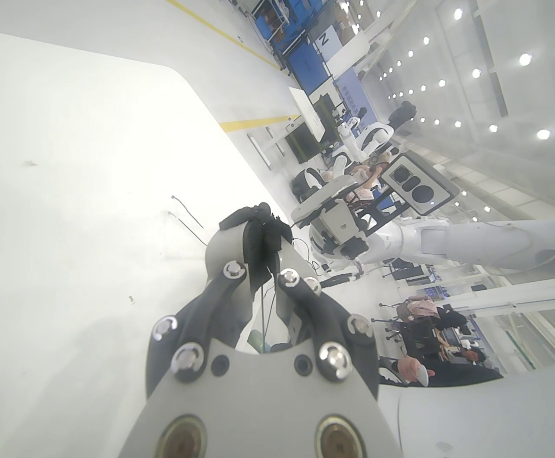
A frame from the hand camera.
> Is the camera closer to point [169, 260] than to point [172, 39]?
Yes.
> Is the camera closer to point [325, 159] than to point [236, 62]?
No.
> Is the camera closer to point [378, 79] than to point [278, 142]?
No.
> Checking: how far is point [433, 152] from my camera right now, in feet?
17.9
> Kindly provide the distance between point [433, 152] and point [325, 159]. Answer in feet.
11.7
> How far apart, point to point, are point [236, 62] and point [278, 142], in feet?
4.6
